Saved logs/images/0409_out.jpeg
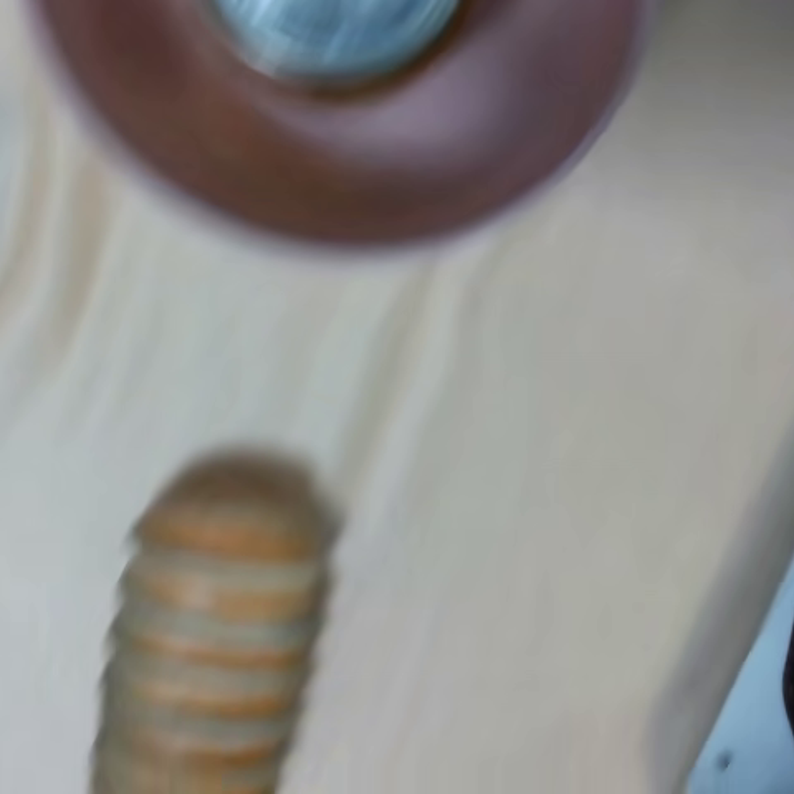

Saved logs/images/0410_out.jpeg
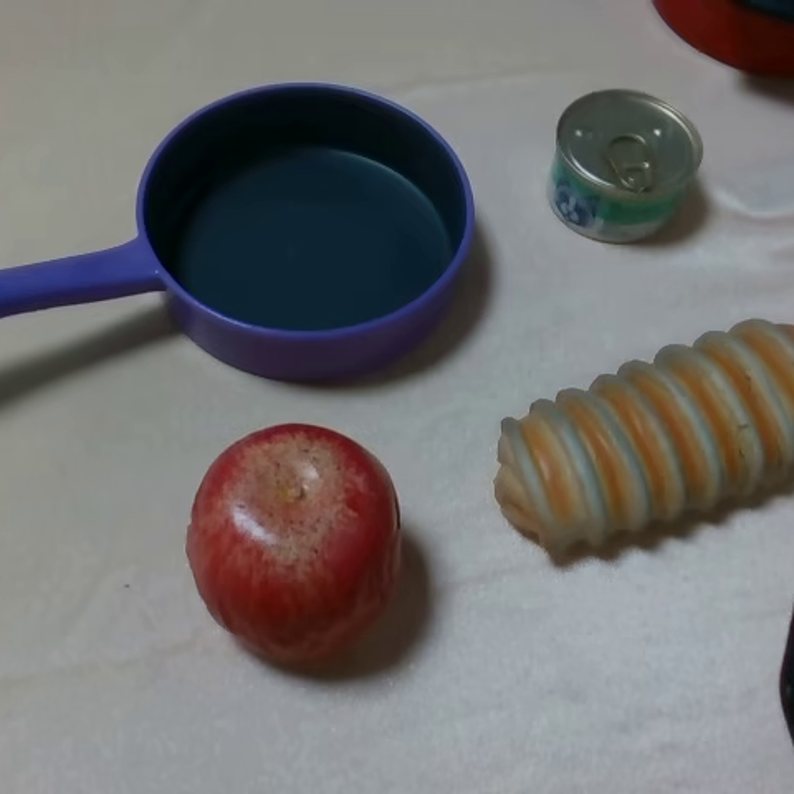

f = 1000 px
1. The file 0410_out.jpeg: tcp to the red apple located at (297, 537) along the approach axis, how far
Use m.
Around 0.171 m.
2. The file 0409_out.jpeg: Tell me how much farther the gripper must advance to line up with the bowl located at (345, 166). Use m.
Around 0.208 m.
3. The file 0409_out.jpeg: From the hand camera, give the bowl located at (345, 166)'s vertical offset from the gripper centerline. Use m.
Up 0.022 m.
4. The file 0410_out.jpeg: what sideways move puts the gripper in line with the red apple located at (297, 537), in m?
Left 0.015 m.
